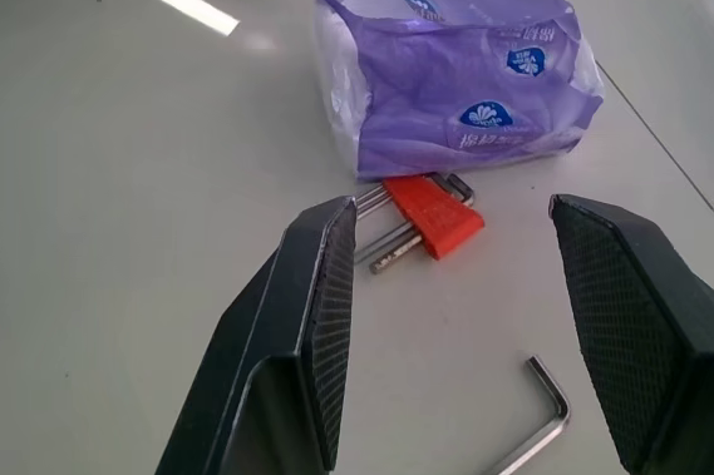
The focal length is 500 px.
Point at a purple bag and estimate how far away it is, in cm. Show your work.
Location: (458, 67)
Edge pixels: (318, 65), (582, 38)
Size in the image = √((582 - 318)² + (65 - 38)²) = 265 px
Physical size ≈ 13.3 cm
Distance from the camera = focal length · physical size / size in the image = 500 · 13.3 / 265 = 25.1 cm
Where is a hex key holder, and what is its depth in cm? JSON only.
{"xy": [536, 443], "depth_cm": 17.8}
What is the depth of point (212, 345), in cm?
6.3
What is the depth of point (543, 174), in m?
0.26
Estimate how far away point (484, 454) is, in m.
0.17
